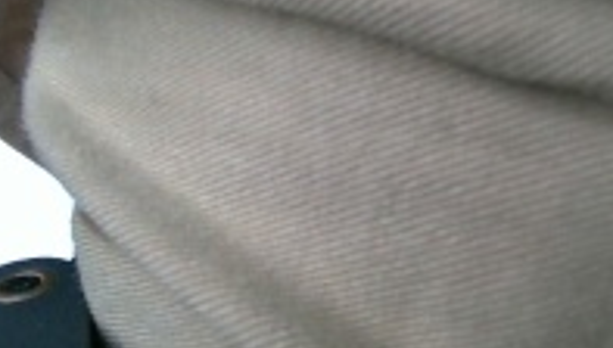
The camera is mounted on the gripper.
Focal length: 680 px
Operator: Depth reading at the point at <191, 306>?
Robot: 2.4 in
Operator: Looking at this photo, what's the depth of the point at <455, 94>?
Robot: 2.1 in
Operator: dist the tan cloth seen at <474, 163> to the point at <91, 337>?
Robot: 1.7 in
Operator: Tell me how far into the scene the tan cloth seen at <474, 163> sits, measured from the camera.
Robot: 2.1 in
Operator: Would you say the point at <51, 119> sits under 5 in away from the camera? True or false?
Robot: True
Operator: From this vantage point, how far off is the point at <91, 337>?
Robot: 2.9 in
